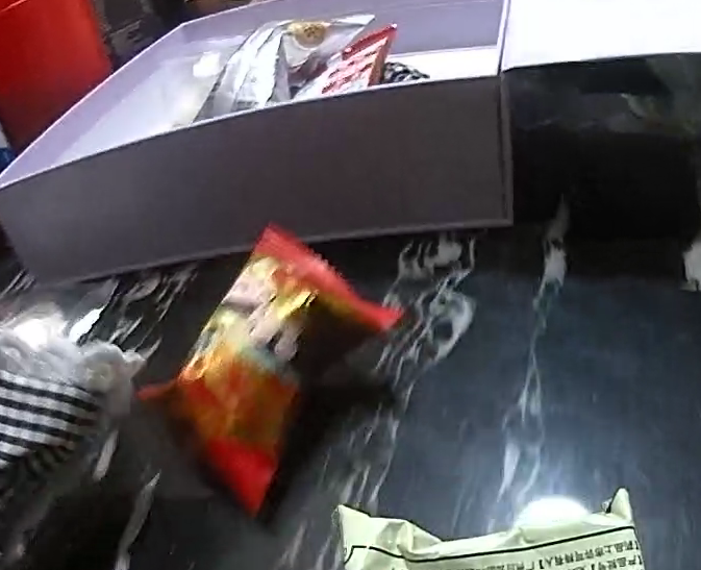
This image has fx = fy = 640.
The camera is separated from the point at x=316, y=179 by 9.0 inches.
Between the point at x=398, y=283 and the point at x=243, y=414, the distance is 3.2 inches.
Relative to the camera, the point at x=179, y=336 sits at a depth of 8.8 inches.
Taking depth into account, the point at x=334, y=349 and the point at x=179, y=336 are 3.1 inches apart.
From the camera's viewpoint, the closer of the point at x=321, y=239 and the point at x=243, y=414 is the point at x=243, y=414.
